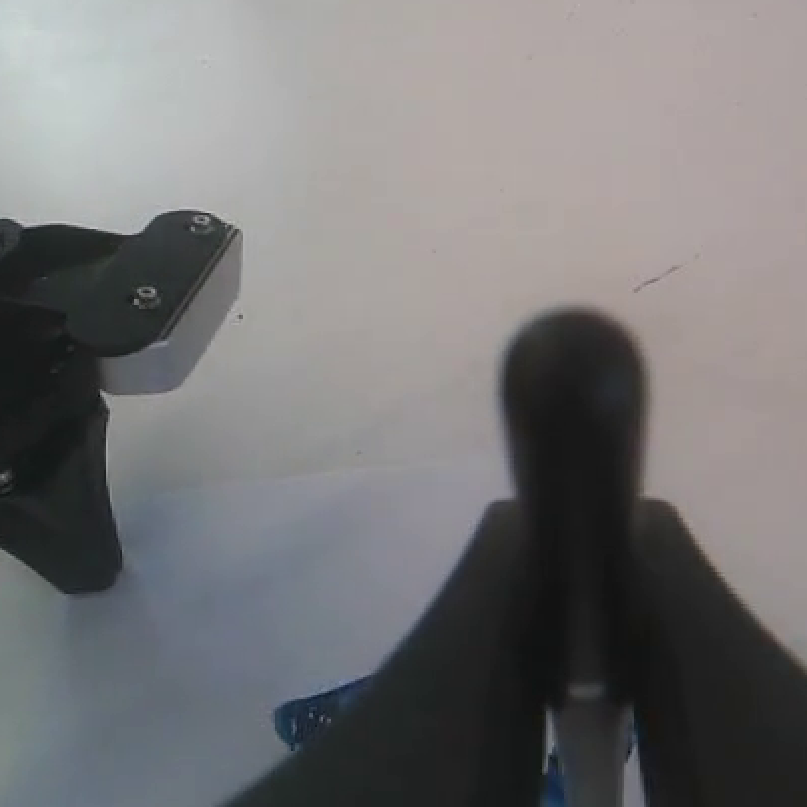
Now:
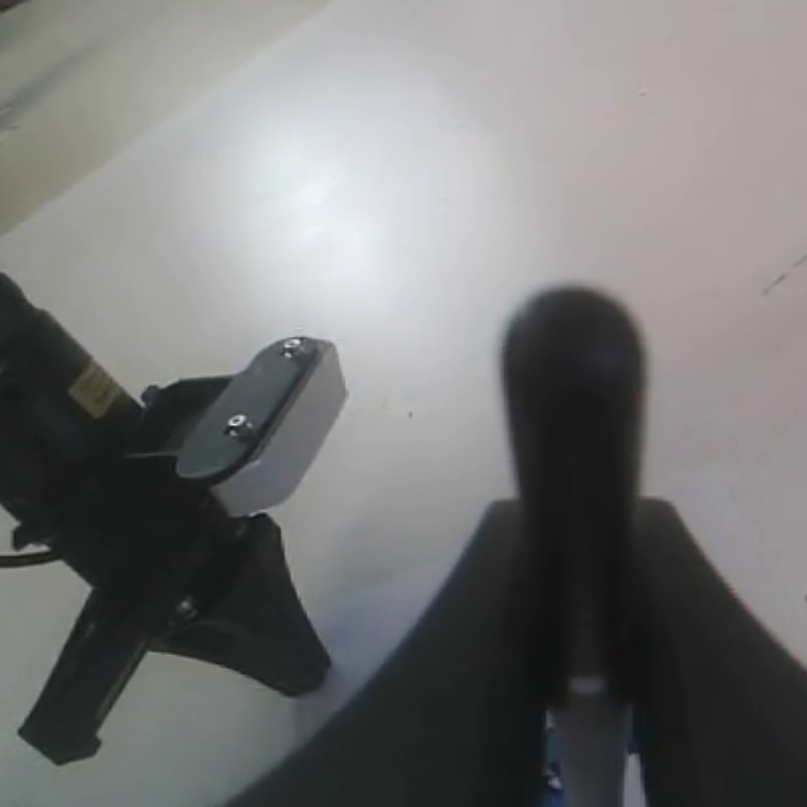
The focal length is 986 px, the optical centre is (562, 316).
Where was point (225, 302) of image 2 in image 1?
[9, 132]
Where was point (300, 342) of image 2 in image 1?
[208, 219]
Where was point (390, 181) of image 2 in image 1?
[236, 58]
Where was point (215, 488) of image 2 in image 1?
[106, 361]
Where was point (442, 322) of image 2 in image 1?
[288, 228]
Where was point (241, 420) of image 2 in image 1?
[152, 293]
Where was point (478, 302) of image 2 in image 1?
[332, 218]
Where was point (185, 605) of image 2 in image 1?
[3, 477]
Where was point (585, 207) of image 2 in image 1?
[461, 154]
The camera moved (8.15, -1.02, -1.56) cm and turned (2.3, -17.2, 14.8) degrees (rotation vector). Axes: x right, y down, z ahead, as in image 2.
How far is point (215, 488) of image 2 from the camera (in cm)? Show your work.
In image 1: (106, 361)
Lens distortion: small
Without the rotation = (106, 361) rotated by (-2.3, 17.2, -14.8) degrees = (455, 465)
Parallax in x = 455 − 215 = 240 px
Pixels from centre = 455 − 562 = -107 px
Depth = (focal length × move right − pixels from centre × move ahead) / parallax = (986 × 8.15 − (-107) × (-1.56)) / 240 = (8035.9 − 166.92) / 240 = 7868.98 / 240 = 32.8 cm
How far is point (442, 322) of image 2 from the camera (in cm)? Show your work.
In image 1: (288, 228)
Lens distortion: small
Without the rotation = (288, 228) rotated by (-2.3, 17.2, -14.8) degrees = (580, 303)
Parallax in x = 580 − 442 = 138 px
Pixels from centre = 580 − 562 = 18 px
Depth = (focal length × move right − pixels from centre × move ahead) / parallax = (986 × 8.15 − 18 × (-1.56)) / 138 = (8035.9 − (-28.08)) / 138 = 8063.98 / 138 = 58.4 cm
